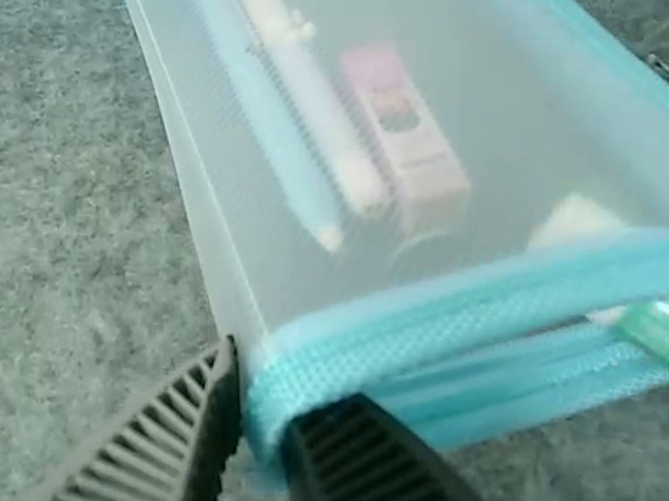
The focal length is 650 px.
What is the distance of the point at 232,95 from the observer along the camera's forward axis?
0.200 m

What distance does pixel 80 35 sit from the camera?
23.6 centimetres

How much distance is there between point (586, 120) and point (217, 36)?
118mm

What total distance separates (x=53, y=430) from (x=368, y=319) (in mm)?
108

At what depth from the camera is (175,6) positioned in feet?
0.732

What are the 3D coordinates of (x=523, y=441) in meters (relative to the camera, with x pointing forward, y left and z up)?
(0.164, -0.048, -0.049)

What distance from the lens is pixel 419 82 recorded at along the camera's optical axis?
0.658 feet

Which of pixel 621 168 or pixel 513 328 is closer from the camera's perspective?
pixel 513 328

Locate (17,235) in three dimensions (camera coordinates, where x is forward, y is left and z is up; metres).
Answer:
(0.202, 0.099, 0.005)

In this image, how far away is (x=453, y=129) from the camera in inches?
7.50

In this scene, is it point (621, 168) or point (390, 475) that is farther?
point (621, 168)

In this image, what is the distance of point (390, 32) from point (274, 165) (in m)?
0.064

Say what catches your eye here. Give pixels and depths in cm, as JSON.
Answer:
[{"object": "slim white pen", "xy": [292, 85], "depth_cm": 20.1}, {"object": "blocky pink eraser", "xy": [403, 139], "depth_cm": 18.9}, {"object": "pale blue pen", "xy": [258, 125], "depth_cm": 19.3}, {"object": "pouch", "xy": [494, 307], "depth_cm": 11.9}]

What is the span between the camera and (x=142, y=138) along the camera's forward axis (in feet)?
0.703

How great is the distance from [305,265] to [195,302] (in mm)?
42

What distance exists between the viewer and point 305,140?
0.622ft

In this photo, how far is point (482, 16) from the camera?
0.215 meters

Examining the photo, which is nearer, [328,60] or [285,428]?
[285,428]
